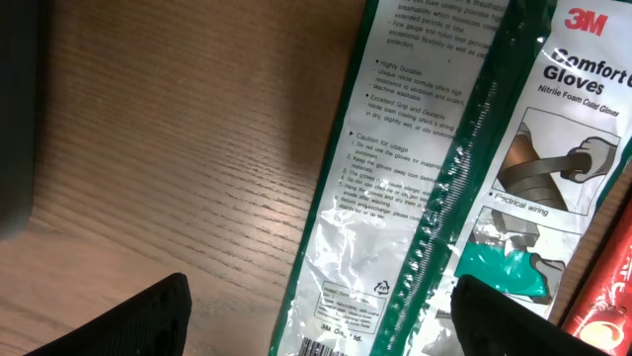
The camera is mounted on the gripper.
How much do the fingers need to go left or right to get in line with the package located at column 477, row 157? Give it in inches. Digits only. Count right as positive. 2.9
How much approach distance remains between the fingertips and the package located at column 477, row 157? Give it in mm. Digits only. 66
